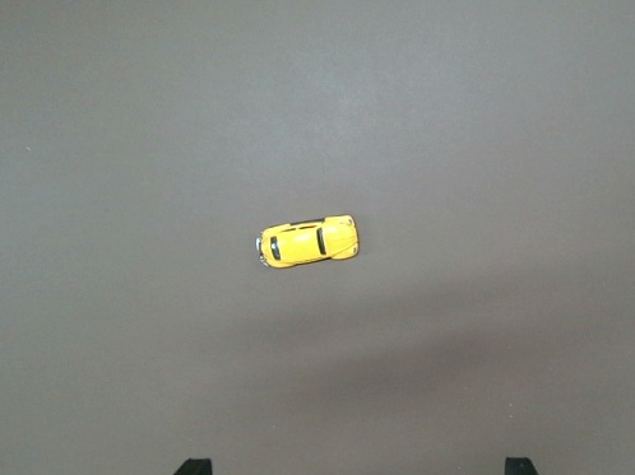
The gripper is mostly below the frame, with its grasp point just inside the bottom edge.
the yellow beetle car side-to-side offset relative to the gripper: 9.8 cm to the left.
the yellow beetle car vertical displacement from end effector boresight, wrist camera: 6.7 cm up.
